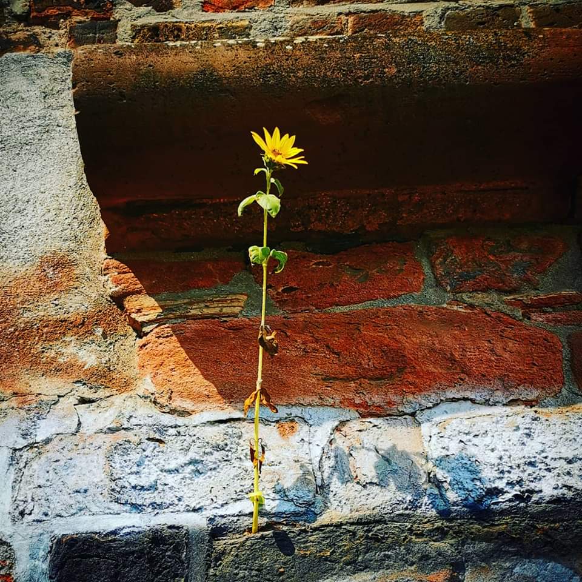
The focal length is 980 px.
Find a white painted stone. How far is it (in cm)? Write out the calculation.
Location: (374, 466)
Edges: (324, 490), (421, 444)
Size in the image = sqrt((421 - 324)**2 + (490 - 444)**2) = 107 px
Actual size ~ 13.7 cm
Depth = focal length * actual size / size in the image = 980 * 13.7 / 107 = 125.5 cm
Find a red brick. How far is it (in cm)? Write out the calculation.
Location: (356, 360)
Edges: (141, 363), (559, 354)
Size in the image = sqrt((559 - 141)**2 + (363 - 354)**2) = 418 px
Actual size ~ 57.1 cm
Depth = focal length * actual size / size in the image = 980 * 57.1 / 418 = 133.9 cm
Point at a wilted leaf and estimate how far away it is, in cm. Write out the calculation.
Location: (254, 456)
Edges: (252, 441), (259, 473)
Size in the image = sqrt((259 - 252)**2 + (473 - 441)**2) = 33 px
Actual size ~ 4.1 cm
Depth = focal length * actual size / size in the image = 980 * 4.1 / 33 = 121.8 cm
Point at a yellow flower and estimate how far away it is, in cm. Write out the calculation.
Location: (279, 148)
Edges: (251, 131), (306, 163)
Size in the image = sqrt((306 - 251)**2 + (163 - 131)**2) = 64 px
Actual size ~ 8.1 cm
Depth = focal length * actual size / size in the image = 980 * 8.1 / 64 = 124.0 cm
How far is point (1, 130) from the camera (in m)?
1.489
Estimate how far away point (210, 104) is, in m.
1.322
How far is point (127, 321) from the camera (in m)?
1.388
